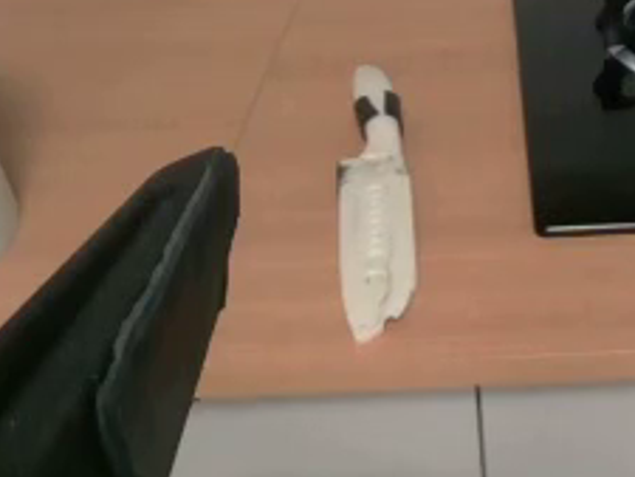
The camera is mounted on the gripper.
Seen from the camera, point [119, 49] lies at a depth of 77.1 cm.
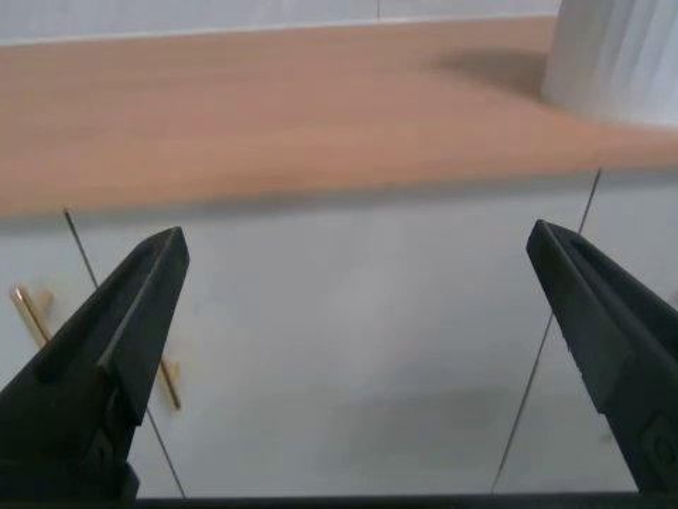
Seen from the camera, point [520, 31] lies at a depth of 72.9 cm.
